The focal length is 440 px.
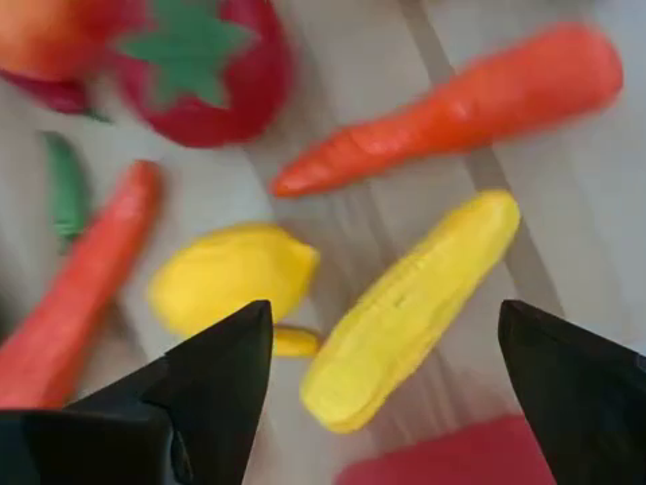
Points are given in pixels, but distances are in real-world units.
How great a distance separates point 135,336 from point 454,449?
162mm

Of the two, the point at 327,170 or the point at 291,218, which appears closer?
the point at 327,170

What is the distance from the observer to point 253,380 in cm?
9.1

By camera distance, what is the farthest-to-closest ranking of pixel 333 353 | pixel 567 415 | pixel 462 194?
pixel 462 194 > pixel 333 353 > pixel 567 415

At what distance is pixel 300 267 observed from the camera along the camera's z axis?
172 mm

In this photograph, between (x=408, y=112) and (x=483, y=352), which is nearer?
(x=408, y=112)

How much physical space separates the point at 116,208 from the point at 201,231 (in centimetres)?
3.8

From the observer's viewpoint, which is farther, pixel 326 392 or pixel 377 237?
pixel 377 237

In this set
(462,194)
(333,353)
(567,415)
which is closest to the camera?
(567,415)

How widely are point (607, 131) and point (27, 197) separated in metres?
0.274

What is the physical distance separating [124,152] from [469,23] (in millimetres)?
169

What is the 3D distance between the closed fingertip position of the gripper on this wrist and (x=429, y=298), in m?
0.065

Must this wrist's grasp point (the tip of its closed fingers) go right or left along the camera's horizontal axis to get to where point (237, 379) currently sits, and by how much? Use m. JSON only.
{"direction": "left", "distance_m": 0.032}

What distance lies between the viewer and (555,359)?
79mm

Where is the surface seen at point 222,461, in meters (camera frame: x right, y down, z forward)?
(-0.017, 0.038, 0.076)

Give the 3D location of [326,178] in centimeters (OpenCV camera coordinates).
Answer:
(0.2, -2.7, 18.3)

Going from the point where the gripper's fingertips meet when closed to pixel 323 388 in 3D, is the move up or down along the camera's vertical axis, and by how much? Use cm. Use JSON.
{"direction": "down", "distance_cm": 3.7}

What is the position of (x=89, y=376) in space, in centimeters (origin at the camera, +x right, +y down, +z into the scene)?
(-11.8, 6.8, 22.6)

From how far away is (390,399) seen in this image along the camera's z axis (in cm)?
20.3

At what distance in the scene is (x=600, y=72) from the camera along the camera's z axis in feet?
0.476

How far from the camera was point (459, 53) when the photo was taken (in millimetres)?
187

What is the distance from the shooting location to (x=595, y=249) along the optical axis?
0.184 meters

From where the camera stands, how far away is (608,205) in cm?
18.2

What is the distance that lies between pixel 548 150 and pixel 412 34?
7.8 cm

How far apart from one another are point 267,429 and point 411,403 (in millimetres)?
72

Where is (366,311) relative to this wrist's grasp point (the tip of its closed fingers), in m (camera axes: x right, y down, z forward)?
(0.001, 0.007, 0.060)

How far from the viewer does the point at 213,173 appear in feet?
0.683
